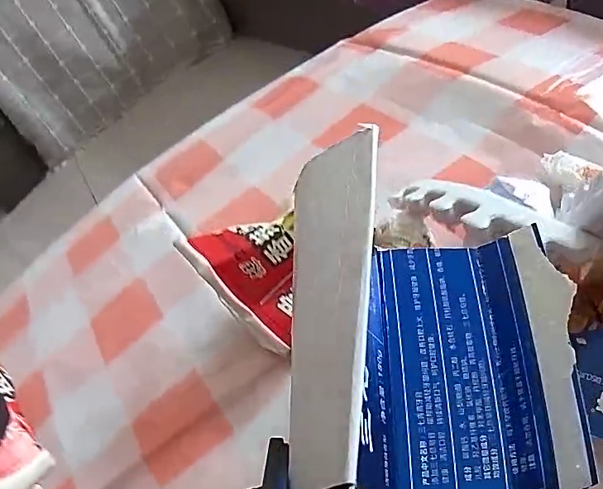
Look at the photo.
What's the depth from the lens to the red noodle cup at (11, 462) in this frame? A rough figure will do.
13 cm.
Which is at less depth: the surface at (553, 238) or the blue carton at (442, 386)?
The blue carton at (442, 386).
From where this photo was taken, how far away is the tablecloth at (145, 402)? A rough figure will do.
29 cm.
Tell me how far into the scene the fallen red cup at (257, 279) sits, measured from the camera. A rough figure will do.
26 cm.
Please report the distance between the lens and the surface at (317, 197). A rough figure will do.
14 cm.
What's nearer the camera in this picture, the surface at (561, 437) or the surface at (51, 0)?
The surface at (561, 437).
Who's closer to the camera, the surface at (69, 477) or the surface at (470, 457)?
The surface at (470, 457).
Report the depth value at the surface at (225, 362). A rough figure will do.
29 cm.
